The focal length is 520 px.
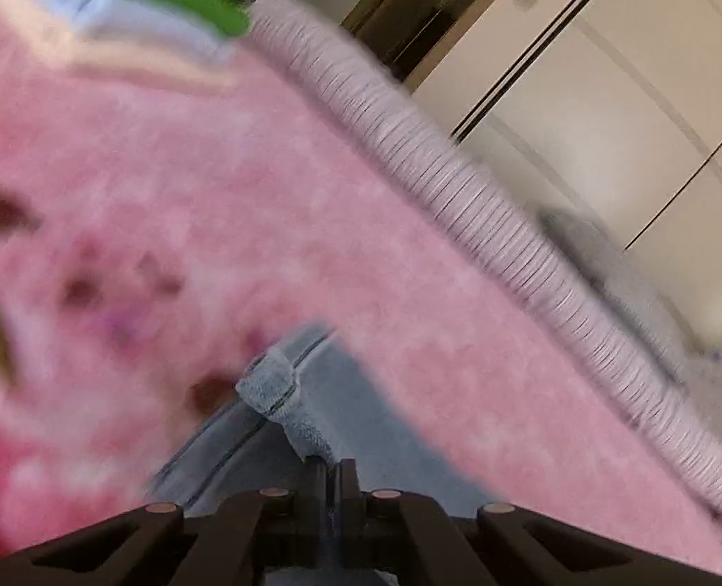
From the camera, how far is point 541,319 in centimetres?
89.1

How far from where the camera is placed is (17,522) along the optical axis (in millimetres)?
128

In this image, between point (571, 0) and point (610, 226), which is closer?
point (571, 0)

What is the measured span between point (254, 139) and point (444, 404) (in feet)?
1.185

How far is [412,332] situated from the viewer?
1.598 ft

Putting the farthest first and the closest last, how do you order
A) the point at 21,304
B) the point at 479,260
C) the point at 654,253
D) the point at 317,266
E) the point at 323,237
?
the point at 654,253
the point at 479,260
the point at 323,237
the point at 317,266
the point at 21,304

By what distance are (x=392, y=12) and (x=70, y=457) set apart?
9.535ft

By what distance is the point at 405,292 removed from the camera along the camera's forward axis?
553 mm

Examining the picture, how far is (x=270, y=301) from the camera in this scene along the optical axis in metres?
0.341

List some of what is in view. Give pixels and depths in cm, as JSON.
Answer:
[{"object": "pink floral bed", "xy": [204, 190], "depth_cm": 39.2}]

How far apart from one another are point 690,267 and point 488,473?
221.3 cm

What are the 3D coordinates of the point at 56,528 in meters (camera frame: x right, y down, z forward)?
(-0.097, 0.072, 0.135)

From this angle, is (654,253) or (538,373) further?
(654,253)

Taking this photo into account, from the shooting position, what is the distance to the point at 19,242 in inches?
8.07

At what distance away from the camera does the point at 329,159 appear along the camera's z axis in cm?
73.3

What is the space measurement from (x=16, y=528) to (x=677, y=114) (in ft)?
8.009

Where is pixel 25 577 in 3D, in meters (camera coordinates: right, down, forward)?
(-0.049, 0.040, 0.057)

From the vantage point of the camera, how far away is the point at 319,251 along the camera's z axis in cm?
47.3
